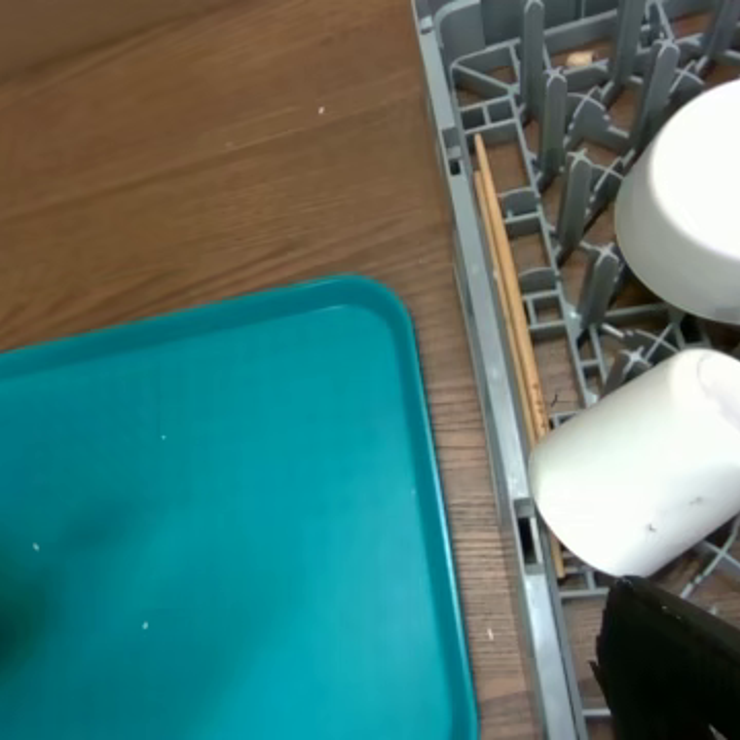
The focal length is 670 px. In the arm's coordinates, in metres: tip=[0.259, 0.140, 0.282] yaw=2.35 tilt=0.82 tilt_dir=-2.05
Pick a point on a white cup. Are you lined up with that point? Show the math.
White cup: pixel (664, 459)
Where the gripper would land if it went straight down: (449, 607)
Error right in the image ≈ 0.092 m
Error up in the image ≈ 0.054 m
Image right, in the arm's axes = (cos(yaw), sin(yaw)) = (cos(2.35), sin(2.35)) = (-0.703, 0.711)
Image up, in the arm's axes = (-sin(yaw), cos(yaw)) = (-0.711, -0.703)
Move = error right · image right + error up · image up = 0.092 · (-0.703, 0.711) + 0.054 · (-0.711, -0.703) = (-0.103, 0.027) m
Goal = tip + move = (0.259, 0.140) + (-0.103, 0.027) = (0.156, 0.167) m
Length of the move = √((-0.103)² + 0.027²) = 0.106 m
Lined up (within 0.02 m)? 0.106 ≥ 0.02, so no
